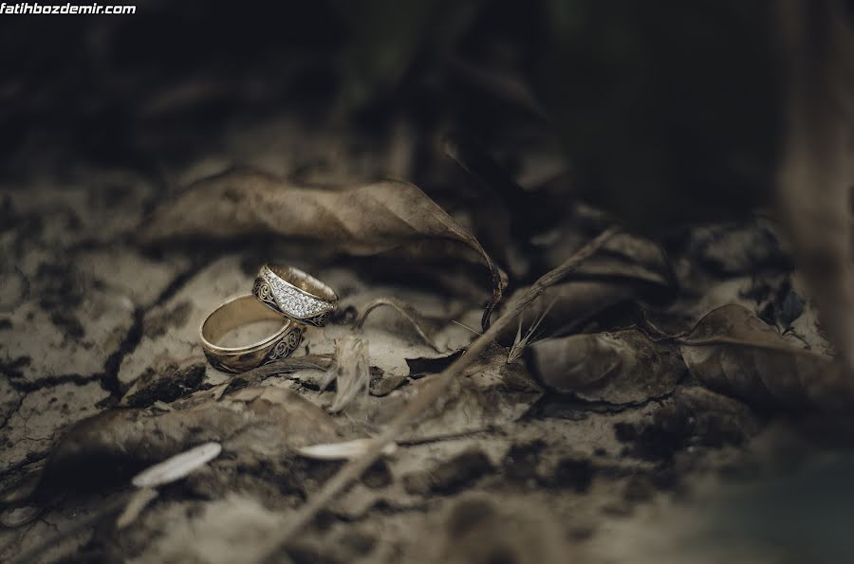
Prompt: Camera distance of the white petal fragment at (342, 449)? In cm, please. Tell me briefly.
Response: Roughly 11.6 centimetres.

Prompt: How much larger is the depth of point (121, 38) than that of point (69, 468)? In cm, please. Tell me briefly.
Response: by 2.3 centimetres

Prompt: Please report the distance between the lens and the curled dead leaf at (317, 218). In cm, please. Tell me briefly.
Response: Close to 14.3 centimetres.

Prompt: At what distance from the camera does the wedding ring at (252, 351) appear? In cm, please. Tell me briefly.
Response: It's about 14.6 centimetres away.

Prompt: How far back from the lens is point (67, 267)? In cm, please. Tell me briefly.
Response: Its depth is about 14.7 centimetres.

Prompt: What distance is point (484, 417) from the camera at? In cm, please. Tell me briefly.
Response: It's roughly 12.2 centimetres from the lens.

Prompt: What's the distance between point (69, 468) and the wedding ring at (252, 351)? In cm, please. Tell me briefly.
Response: 4.1 centimetres or so.

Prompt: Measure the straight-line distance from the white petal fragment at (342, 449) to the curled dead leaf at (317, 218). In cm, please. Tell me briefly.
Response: It's about 5.1 centimetres.

